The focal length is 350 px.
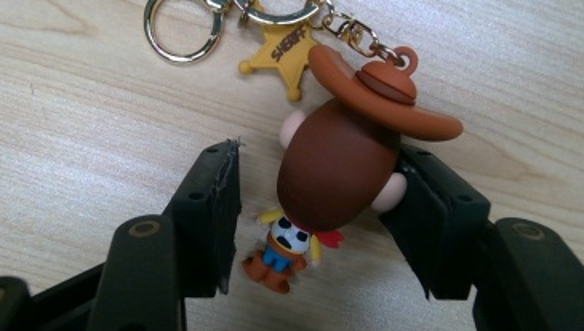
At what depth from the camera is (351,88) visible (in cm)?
7.1

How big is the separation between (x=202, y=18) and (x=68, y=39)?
0.042 metres

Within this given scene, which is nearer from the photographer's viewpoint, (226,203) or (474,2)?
(226,203)

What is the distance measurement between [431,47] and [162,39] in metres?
0.081

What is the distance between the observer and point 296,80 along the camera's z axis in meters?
0.101

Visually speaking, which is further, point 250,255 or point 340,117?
point 250,255

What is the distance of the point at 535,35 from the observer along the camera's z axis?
10.4 centimetres

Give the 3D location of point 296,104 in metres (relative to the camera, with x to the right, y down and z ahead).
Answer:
(0.001, -0.019, 0.106)

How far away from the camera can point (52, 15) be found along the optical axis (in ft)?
0.334

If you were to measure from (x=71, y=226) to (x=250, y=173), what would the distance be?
0.060m

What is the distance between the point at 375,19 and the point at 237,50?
0.138 feet

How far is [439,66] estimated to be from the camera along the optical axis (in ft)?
0.344

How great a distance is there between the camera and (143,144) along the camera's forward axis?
4.19 inches

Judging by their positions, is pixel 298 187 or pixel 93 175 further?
pixel 93 175

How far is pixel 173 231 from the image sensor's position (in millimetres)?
65

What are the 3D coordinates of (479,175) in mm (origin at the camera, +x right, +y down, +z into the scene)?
(58, 3, 109)

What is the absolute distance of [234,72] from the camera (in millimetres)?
104

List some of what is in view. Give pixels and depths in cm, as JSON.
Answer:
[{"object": "cowboy keychain", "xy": [341, 176], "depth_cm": 7.2}]
